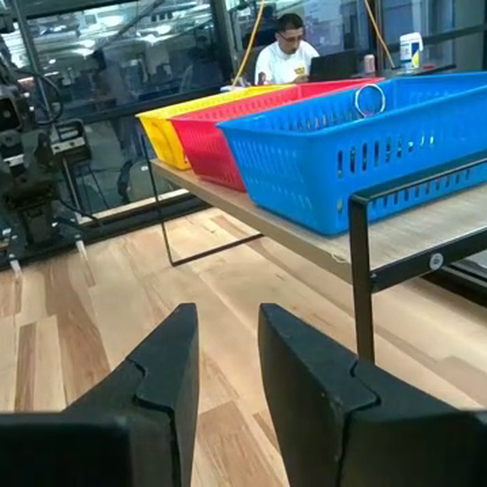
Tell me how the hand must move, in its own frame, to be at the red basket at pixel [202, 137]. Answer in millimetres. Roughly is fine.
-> Left by 6 millimetres, up by 14 millimetres, forward by 261 millimetres
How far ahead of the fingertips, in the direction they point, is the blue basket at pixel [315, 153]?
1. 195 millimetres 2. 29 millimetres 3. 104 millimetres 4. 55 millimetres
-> 3. 104 millimetres
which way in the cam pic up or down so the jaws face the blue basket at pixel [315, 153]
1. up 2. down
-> 1. up
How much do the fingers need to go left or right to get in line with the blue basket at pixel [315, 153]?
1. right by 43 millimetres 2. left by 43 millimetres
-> 1. right by 43 millimetres
